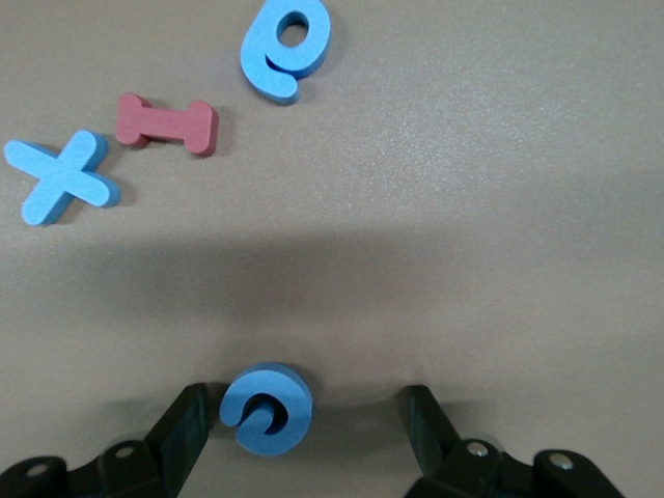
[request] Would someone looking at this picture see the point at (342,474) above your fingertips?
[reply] No.
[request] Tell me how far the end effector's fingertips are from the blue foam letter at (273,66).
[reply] Estimated at 12.5 cm.
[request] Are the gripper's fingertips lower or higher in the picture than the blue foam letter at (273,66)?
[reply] In the picture, the gripper's fingertips appear lower than the blue foam letter at (273,66).
